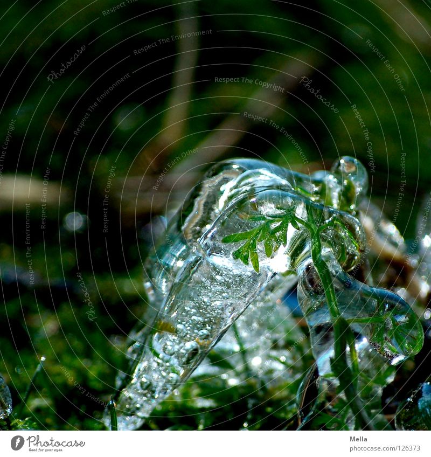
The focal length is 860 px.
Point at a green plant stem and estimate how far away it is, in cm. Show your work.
Position in the image: (339, 332)
Edge pixels: (308, 211), (363, 428)
Span in the image = √((363 - 308)² + (428 - 211)²) = 224 px
Real span ≈ 4.8 cm
Depth = focal length · real span / span in the image = 860 · 4.8 / 224 = 18.4 cm
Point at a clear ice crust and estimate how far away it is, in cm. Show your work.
Position in the image: (257, 279)
Edge pixels: (104, 417), (361, 226)
Span in the image = √((361 - 104)² + (417 - 226)²) = 320 px
Real span ≈ 7.3 cm
Depth = focal length · real span / span in the image = 860 · 7.3 / 320 = 19.6 cm
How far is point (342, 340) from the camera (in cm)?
18.4
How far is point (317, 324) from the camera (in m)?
0.190
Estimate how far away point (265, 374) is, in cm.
23.3
